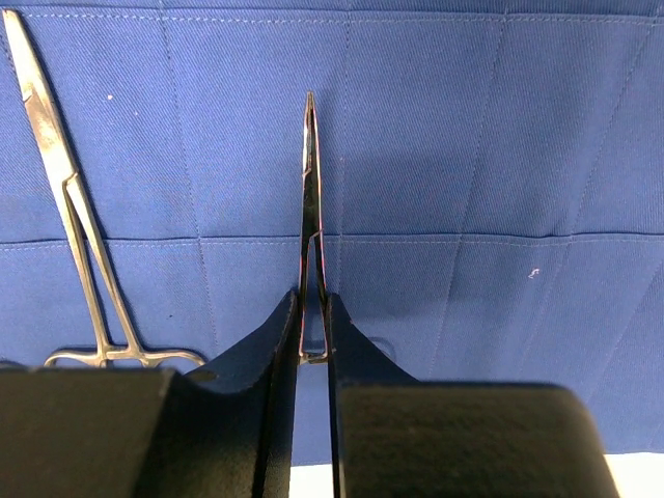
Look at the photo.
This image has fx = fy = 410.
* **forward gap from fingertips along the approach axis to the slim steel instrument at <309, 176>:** 0.7 inches.
